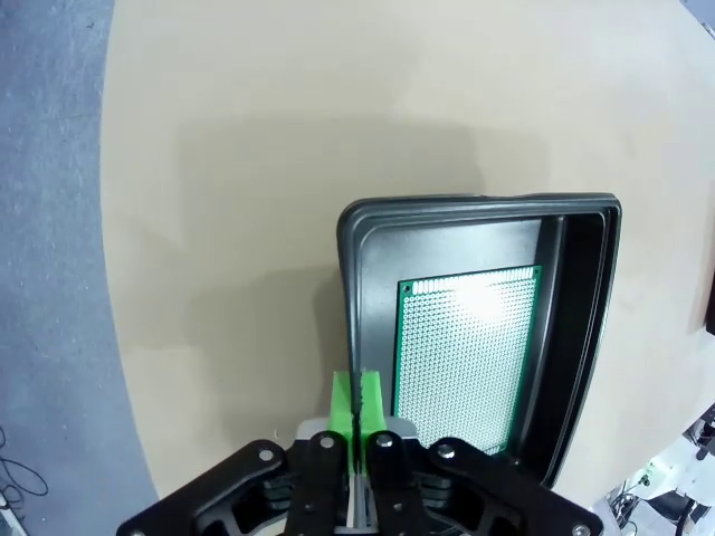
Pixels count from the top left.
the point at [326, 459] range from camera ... 0.099 m
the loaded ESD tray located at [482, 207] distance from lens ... 0.119 m
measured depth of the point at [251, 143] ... 0.156 m
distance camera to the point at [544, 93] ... 0.204 m
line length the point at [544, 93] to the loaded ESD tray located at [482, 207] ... 0.140 m
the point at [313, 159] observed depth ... 0.167 m
